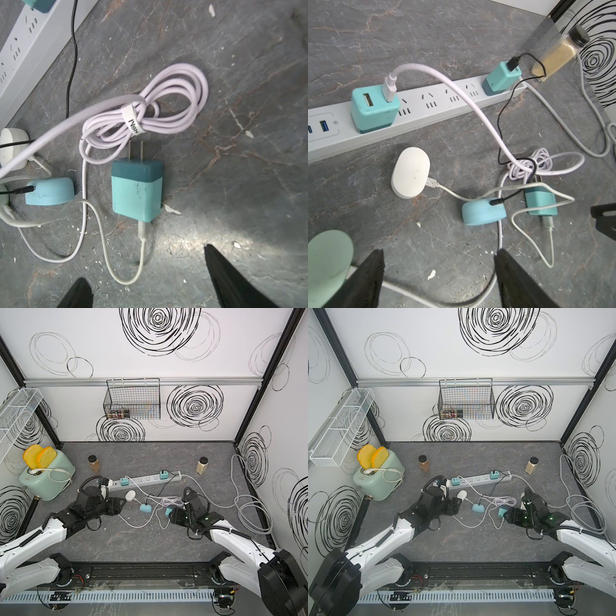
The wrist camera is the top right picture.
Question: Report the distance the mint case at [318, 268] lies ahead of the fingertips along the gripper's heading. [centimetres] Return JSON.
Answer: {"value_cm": 2.7}

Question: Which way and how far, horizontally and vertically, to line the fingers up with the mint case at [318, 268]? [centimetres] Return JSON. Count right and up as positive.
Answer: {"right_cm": -10.1, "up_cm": -5.7}

